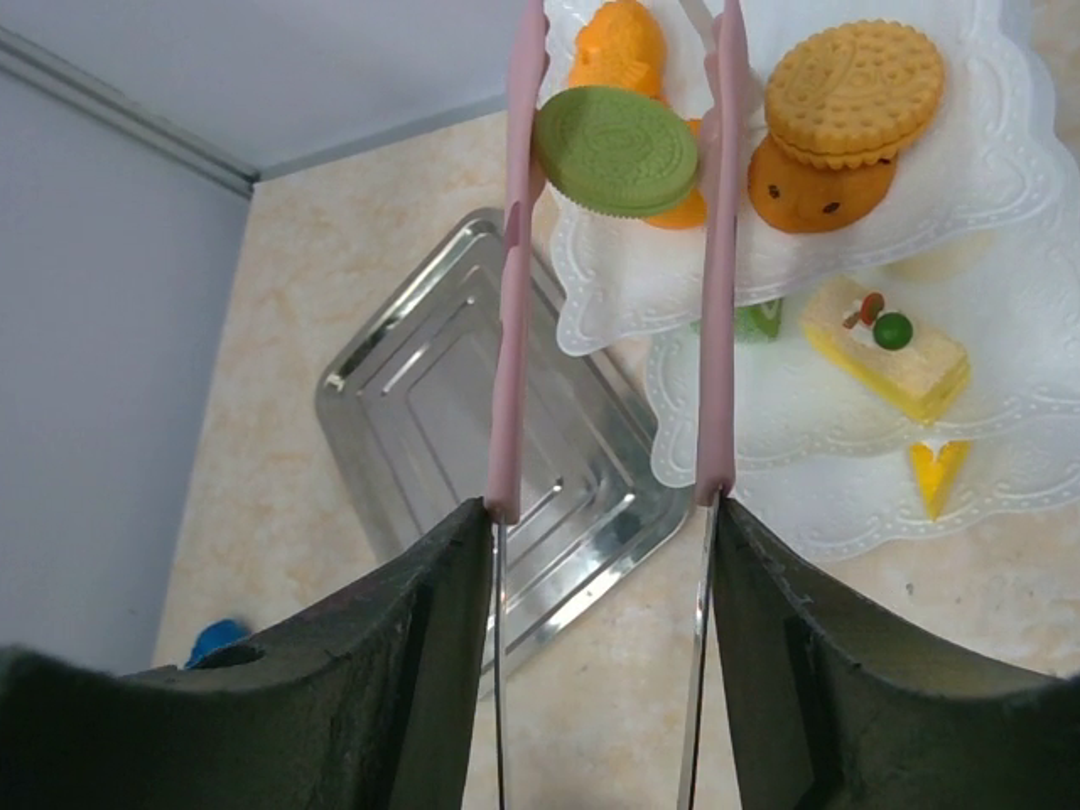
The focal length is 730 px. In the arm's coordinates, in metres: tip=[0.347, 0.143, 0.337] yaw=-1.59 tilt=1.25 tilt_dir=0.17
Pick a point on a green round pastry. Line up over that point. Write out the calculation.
Green round pastry: pixel (615, 147)
Going straight down, the gripper lands at: (889, 609)
Gap right in the image ≈ 0.013 m, after correcting for the viewing angle (in raw pixels, the point is left of the landing spot)
Gap up in the image ≈ 0.073 m
Image right, in the arm's axes = (cos(yaw), sin(yaw)) = (cos(-1.59), sin(-1.59)) = (-0.019, -1.000)
Image up, in the arm's axes = (-sin(yaw), cos(yaw)) = (1.000, -0.019)
Move = gap right * image right + gap up * image up = 0.013 * (-0.019, -1.000) + 0.073 * (1.000, -0.019) = (0.073, -0.014) m
Goal = tip + move = (0.347, 0.143) + (0.073, -0.014) = (0.420, 0.129) m
Length of the move = sqrt(0.073^2 + (-0.014)^2) = 0.074 m
Lined up before moving (within 0.02 m)? 0.074 >= 0.02, so no
